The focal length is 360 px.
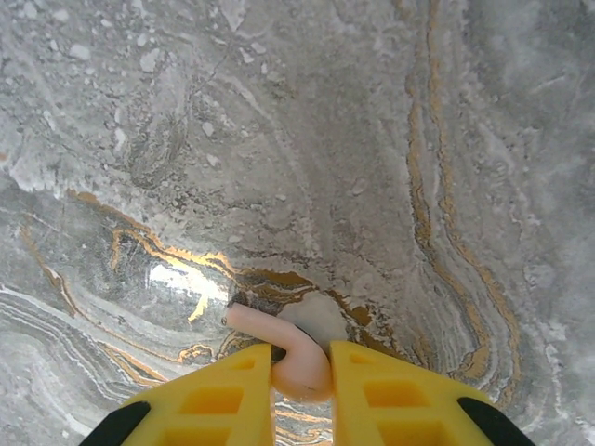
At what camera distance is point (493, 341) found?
0.288ft

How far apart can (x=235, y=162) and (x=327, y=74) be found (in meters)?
0.027

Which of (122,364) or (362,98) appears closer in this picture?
(362,98)

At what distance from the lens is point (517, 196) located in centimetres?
7.7

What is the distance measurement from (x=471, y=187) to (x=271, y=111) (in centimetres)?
4.6

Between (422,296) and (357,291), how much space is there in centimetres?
1.5

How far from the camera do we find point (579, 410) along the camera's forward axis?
0.091m

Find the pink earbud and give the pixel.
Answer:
(290, 351)

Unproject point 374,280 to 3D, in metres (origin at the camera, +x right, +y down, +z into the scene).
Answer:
(0.018, 0.014, 0.086)

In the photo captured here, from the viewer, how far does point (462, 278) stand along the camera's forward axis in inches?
3.30

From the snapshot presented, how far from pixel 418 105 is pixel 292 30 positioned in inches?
1.17

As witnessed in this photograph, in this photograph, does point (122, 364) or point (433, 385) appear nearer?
point (433, 385)

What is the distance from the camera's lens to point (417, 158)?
77 millimetres

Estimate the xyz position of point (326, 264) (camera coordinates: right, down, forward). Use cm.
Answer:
(0.7, 1.0, 8.6)

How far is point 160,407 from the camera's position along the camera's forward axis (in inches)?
2.46

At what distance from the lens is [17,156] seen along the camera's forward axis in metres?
0.087

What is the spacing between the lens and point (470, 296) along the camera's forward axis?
8.5 cm
